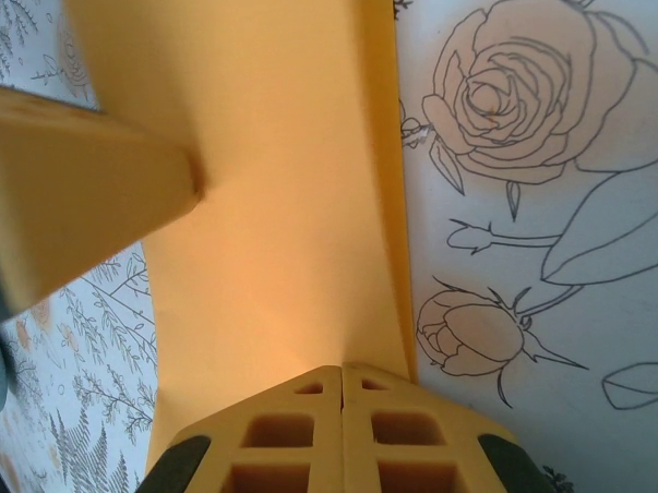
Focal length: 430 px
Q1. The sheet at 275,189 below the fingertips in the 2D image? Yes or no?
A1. no

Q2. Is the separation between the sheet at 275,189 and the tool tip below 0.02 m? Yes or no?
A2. no

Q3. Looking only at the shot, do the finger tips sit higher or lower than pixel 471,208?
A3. lower

